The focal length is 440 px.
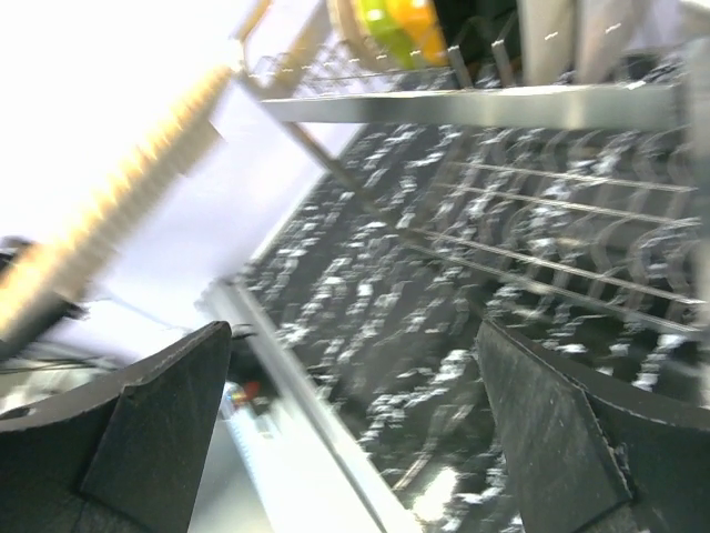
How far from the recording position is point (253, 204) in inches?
39.65

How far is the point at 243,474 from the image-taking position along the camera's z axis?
0.723m

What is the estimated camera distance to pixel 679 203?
50.6 cm

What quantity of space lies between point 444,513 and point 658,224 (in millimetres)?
426

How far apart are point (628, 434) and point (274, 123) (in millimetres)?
970

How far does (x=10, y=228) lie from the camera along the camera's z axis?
0.785 meters

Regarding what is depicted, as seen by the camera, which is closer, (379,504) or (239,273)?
(379,504)

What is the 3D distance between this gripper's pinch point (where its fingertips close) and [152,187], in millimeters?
133

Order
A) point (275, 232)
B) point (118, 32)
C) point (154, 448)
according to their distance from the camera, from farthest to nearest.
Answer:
point (275, 232)
point (118, 32)
point (154, 448)

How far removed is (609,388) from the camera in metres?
0.085

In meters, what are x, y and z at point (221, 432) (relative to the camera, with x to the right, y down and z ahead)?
(-0.256, 0.299, 0.802)

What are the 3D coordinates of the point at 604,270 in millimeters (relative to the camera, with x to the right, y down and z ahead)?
(297, -1, 524)

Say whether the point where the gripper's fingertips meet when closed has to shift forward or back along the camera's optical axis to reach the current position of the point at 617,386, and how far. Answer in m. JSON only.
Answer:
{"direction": "back", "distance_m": 0.064}

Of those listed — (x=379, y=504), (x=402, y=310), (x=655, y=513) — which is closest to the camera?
(x=655, y=513)

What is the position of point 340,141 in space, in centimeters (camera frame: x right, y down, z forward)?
(-4.4, -29.6, 99.4)

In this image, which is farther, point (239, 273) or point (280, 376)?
point (239, 273)

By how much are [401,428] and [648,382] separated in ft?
0.985

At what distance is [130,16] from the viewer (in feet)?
2.400

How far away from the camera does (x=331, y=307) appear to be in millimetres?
776

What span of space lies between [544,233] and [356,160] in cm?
46.1

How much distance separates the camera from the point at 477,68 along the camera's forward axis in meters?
0.260

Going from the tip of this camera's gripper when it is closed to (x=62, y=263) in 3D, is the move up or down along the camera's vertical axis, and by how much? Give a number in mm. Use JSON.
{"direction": "up", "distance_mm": 23}

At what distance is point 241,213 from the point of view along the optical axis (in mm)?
1001

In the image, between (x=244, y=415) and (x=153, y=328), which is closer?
(x=244, y=415)

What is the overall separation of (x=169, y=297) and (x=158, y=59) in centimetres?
50.5

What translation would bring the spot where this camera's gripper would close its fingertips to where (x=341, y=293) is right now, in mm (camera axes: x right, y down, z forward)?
(-31, 21, 628)

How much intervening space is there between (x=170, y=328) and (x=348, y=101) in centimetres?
87.6
